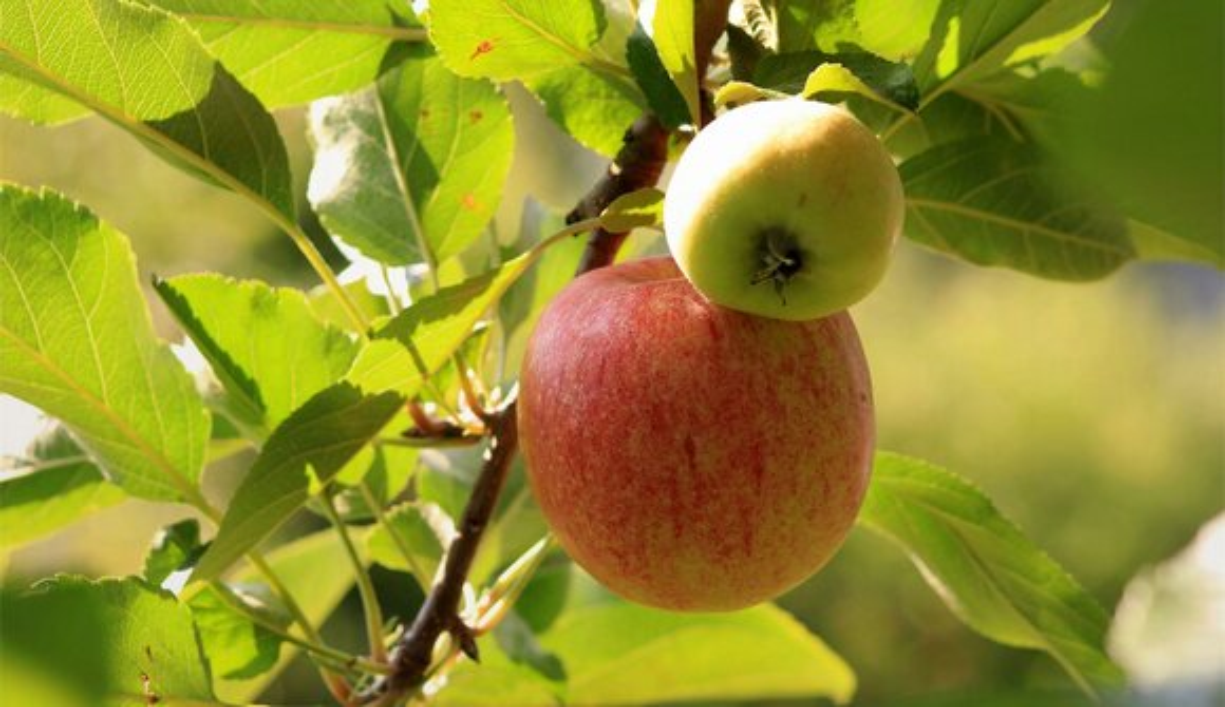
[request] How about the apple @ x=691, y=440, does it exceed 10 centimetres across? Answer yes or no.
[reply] no
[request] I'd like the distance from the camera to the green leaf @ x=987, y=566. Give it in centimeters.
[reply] about 54.2 centimetres
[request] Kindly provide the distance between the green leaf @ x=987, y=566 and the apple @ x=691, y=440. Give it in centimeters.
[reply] about 12.3 centimetres
